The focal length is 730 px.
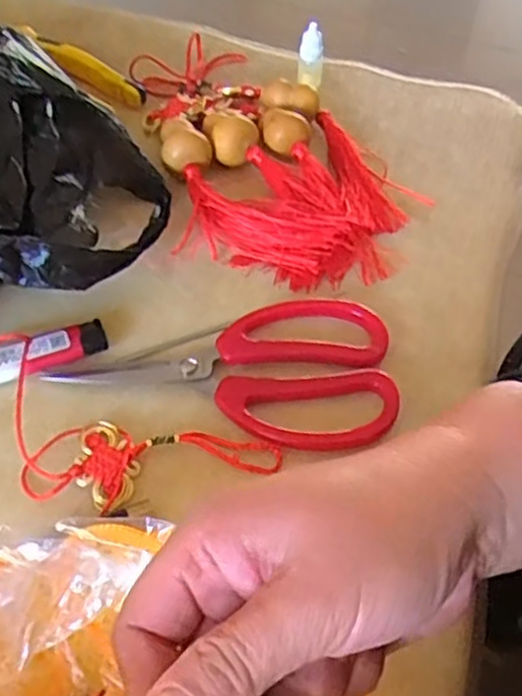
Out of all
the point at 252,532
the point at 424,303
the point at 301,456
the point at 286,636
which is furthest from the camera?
the point at 424,303

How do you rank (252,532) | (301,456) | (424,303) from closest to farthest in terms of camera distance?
(252,532), (301,456), (424,303)

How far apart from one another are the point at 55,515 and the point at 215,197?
0.739 feet

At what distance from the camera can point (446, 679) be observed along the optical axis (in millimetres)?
318

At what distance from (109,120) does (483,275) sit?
0.883ft

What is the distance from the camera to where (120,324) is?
17.25 inches

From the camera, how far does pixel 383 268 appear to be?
471 mm

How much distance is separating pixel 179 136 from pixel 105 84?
106 millimetres

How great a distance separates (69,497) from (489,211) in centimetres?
33.7

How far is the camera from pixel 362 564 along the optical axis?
8.05 inches

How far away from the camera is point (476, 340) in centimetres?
44.7

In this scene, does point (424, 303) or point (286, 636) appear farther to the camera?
point (424, 303)

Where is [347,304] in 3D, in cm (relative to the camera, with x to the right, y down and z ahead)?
(5.2, -2.6, 44.1)

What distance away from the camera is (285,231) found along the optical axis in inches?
18.58

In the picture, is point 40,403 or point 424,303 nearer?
point 40,403

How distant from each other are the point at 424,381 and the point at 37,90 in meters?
0.307

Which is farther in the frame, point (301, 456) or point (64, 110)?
point (64, 110)

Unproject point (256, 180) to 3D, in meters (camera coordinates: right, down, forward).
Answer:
(-0.003, -0.114, 0.503)

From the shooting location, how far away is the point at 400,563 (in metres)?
0.206

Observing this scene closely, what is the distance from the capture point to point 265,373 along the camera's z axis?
0.414 metres

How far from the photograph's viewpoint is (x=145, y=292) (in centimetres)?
45.3

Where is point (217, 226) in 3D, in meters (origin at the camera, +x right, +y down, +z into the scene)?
(-0.028, -0.079, 0.479)

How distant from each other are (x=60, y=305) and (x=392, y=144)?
27.2 cm
